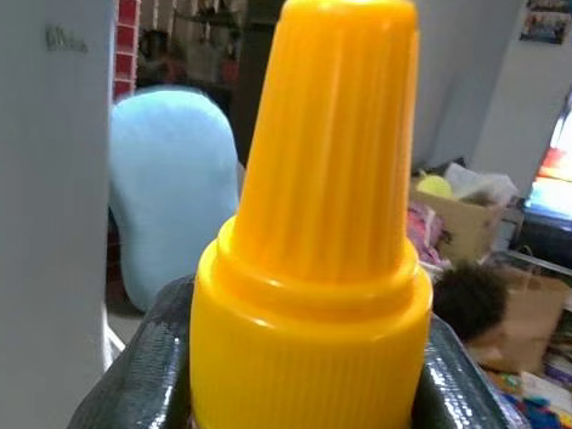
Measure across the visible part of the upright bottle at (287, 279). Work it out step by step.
Real size ≈ 3.0 cm
Edge pixels: (197, 279), (428, 279)
Apparent size = 428 - 197 = 231 px
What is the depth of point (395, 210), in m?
0.06
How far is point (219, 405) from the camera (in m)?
0.06
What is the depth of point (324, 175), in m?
0.06
